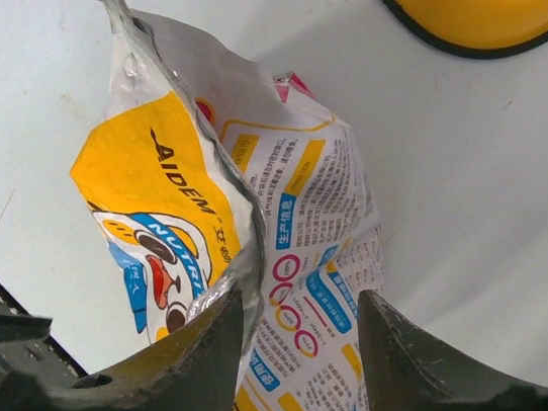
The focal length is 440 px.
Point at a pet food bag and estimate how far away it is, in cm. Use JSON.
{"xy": [219, 171], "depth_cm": 15.0}
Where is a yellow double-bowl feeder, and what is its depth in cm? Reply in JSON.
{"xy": [482, 29], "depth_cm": 35.2}
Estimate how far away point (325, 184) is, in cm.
23.2
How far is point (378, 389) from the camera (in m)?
0.106
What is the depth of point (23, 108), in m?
0.374
